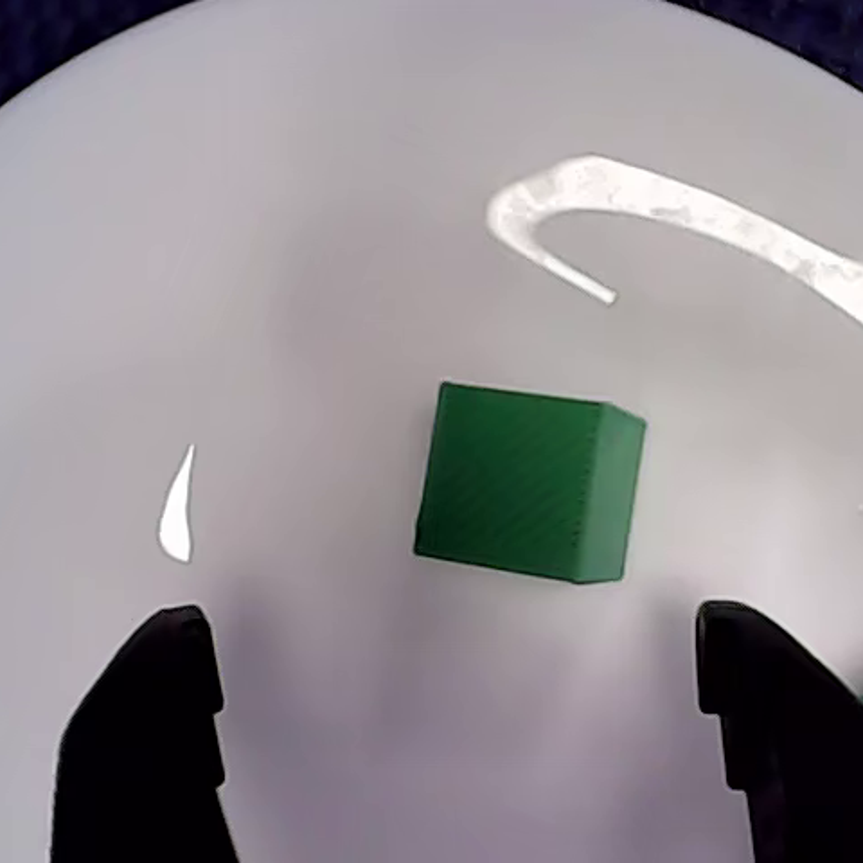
The estimated width of the green cube at column 531, row 475 is 2.6 centimeters.
